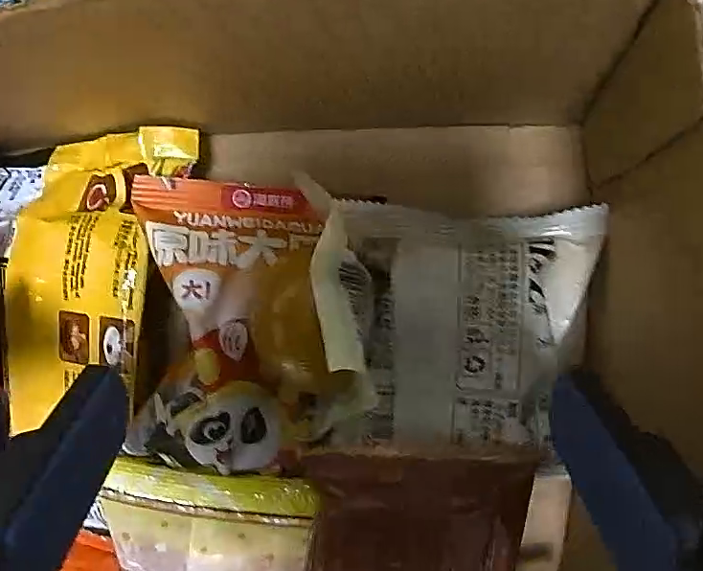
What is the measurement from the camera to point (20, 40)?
0.414 feet

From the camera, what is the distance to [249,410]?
184 mm

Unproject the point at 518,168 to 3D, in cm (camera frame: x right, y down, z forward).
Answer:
(5.8, -4.0, 19.8)

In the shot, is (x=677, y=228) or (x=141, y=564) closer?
(x=677, y=228)

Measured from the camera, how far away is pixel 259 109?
18.6 centimetres

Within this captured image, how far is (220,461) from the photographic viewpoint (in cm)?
18.3

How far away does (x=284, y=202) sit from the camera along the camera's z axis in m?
0.20

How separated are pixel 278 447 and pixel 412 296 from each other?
7.0 cm

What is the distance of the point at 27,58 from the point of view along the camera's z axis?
0.450 feet

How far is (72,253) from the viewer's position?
0.19m

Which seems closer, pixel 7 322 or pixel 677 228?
pixel 677 228

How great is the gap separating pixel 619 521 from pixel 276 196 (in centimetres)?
14.8

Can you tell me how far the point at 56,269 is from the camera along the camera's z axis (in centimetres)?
19.5

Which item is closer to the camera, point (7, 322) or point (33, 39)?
point (33, 39)

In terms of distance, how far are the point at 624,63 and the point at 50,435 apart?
0.15m

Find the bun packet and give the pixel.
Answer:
(313, 329)

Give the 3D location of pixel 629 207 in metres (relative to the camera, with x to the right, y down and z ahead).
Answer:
(0.077, -0.020, 0.149)

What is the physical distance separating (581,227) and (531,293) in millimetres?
26
